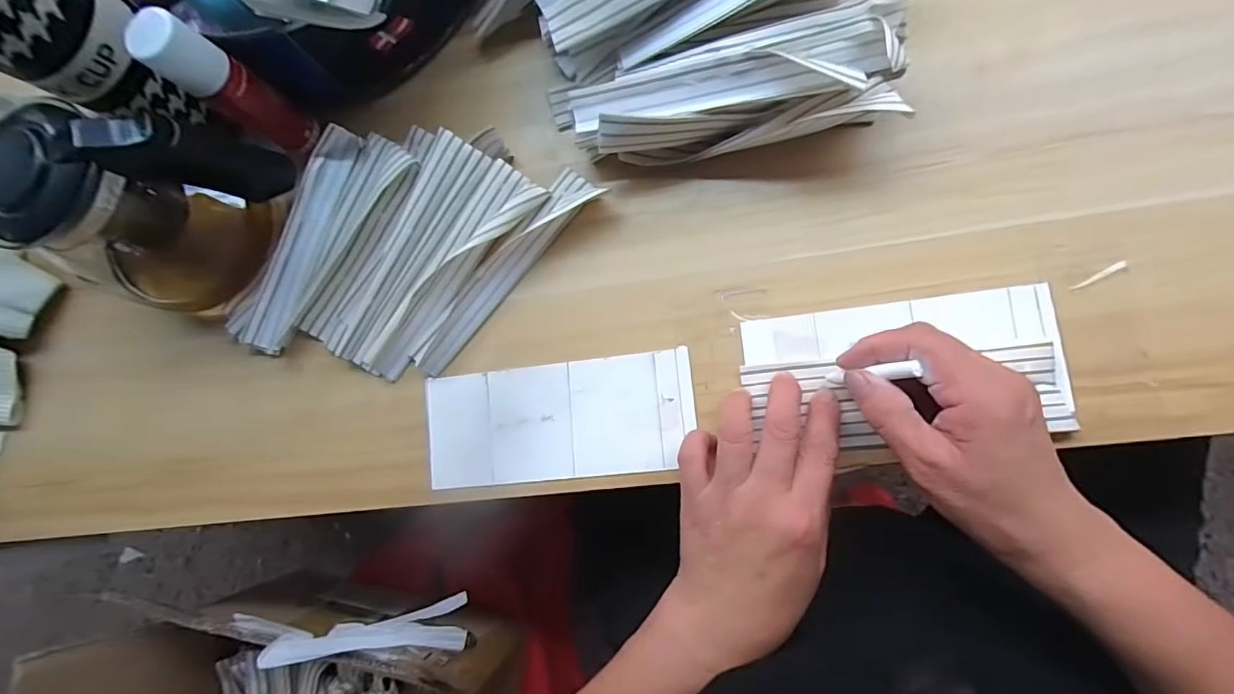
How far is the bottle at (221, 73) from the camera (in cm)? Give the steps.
Endpoints: (130, 21), (315, 143)
Actual span ≈ 14.3 cm
Span in pixels = √((315 - 130)² + (143 - 21)²) = 222 px
Focal length ≈ 540 px
Depth = focal length × actual span / span in pixels = 540 × 14.3 / 222 = 34.8 cm
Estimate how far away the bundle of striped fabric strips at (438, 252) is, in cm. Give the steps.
Endpoints: (228, 329), (603, 190)
Actual span ≈ 28.4 cm
Span in pixels = √((603 - 228)² + (329 - 190)²) = 400 px
Depth = focal length × actual span / span in pixels = 540 × 28.4 / 400 = 38.3 cm
